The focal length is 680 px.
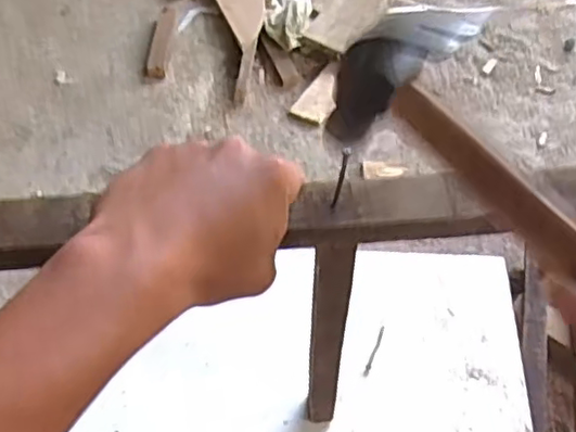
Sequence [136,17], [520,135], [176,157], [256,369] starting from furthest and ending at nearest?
[136,17] > [520,135] > [256,369] > [176,157]

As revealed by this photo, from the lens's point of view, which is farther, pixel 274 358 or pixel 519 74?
pixel 519 74

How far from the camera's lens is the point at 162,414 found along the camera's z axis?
0.613 meters

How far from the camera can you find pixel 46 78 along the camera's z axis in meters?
1.212

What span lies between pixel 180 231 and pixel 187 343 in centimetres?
36.6

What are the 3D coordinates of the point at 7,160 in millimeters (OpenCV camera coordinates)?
(-425, -84, 1094)

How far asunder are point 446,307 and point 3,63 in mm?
932

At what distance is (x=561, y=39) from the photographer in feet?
4.383

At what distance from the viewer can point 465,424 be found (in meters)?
0.604

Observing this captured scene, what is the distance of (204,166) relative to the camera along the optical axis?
333 millimetres

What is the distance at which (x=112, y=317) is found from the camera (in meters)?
0.281

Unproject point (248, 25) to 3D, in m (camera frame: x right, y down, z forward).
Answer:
(-0.069, -0.353, 1.292)

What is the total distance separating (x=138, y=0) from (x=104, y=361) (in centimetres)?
119.0

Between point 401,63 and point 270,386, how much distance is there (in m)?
0.420

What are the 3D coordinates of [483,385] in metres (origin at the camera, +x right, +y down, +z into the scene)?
(0.185, 0.160, 0.626)

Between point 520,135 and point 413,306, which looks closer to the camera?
point 413,306

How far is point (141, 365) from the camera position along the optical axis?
63.8 centimetres

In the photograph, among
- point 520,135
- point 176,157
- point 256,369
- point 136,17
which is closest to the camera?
point 176,157

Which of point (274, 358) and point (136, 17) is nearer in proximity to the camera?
point (274, 358)

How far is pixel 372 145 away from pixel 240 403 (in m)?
0.667

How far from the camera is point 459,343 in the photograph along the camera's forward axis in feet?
2.137

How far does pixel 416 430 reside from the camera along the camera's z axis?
601 millimetres
